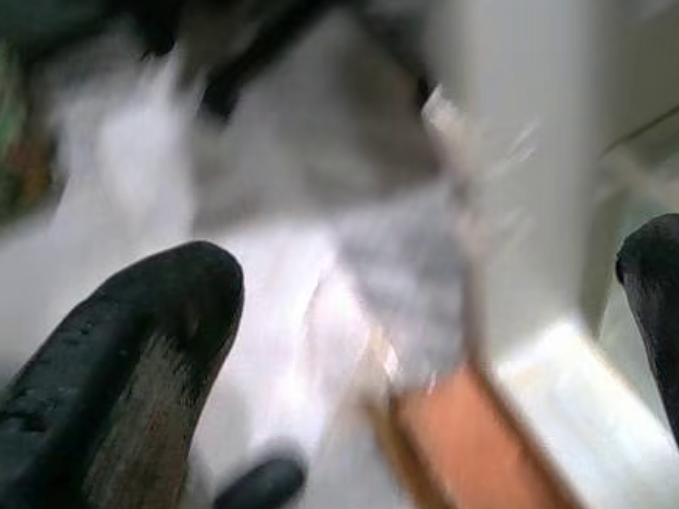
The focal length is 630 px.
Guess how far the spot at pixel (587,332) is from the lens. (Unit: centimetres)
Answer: 47.0 centimetres
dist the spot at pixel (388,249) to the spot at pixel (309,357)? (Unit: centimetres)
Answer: 17.6 centimetres
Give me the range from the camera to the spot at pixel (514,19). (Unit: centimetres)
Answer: 20.8 centimetres
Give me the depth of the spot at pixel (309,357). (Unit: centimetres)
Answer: 79.6 centimetres
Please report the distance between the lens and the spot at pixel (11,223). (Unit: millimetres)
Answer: 1026 millimetres
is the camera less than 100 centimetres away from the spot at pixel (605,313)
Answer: yes
